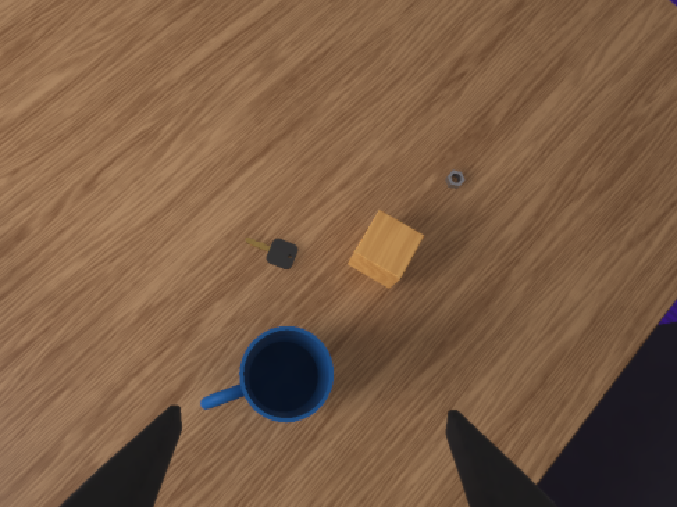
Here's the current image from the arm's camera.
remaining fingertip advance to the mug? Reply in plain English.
For the fingertips to be even with the mug, the arm must advance 0.271 meters.
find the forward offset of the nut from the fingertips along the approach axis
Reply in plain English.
Projected onto the approach axis, the distance from the fingertips to the nut comes to 0.395 meters.
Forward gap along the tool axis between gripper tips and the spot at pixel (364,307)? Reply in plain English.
Moving straight along its axis, the tool tip reaches the level of the spot at pixel (364,307) after 0.315 meters.
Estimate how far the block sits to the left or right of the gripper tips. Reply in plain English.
I need to move sideways to line up with the block, and the move is 0.062 meters to the right.
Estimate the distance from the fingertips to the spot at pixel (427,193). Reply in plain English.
The spot at pixel (427,193) is located 0.402 meters from the end effector's fingertips.
